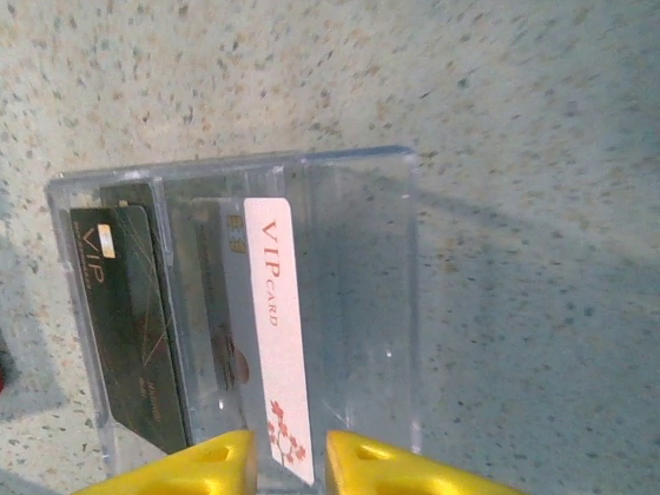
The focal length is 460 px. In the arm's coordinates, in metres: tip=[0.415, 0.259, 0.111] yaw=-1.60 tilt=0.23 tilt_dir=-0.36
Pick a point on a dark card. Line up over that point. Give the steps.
Dark card: at (113, 236)
Where the gripper would land: (279, 368)
Gap right in the picture ≈ -0.050 m
Gap up in the picture ≈ 0.037 m
Picture right, in the arm's axes = (cos(yaw), sin(yaw)) = (cos(-1.60), sin(-1.60)) = (-0.029, -1.000)
Picture up, in the arm's axes = (-sin(yaw), cos(yaw)) = (1.000, -0.029)
Move = gap right * picture right + gap up * picture up = -0.050 * (-0.029, -1.000) + 0.037 * (1.000, -0.029) = (0.038, 0.049) m
Goal = tip + move = (0.415, 0.259) + (0.038, 0.049) = (0.453, 0.308) m
Length of the move = sqrt(0.038^2 + 0.049^2) = 0.062 m
Already lined up (within 0.02 m)? 0.062 >= 0.02, so no
